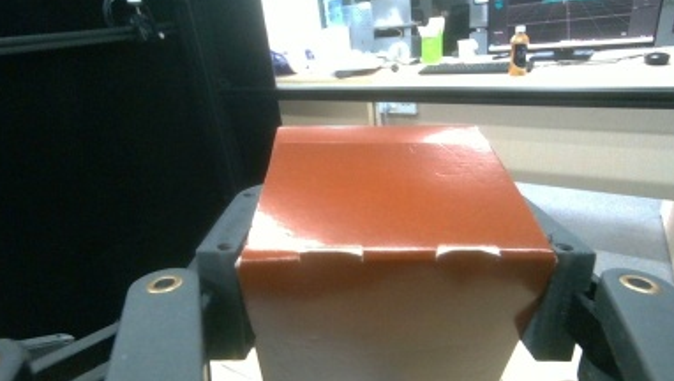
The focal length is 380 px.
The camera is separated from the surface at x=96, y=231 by 1.244 m.
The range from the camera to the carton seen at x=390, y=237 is 0.069 m.
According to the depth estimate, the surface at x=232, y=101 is 1.430 m from the camera.
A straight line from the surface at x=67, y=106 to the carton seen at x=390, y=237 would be 1.353 m long.
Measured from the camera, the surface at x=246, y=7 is 1.253 m away.
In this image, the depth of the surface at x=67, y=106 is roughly 1.125 m.
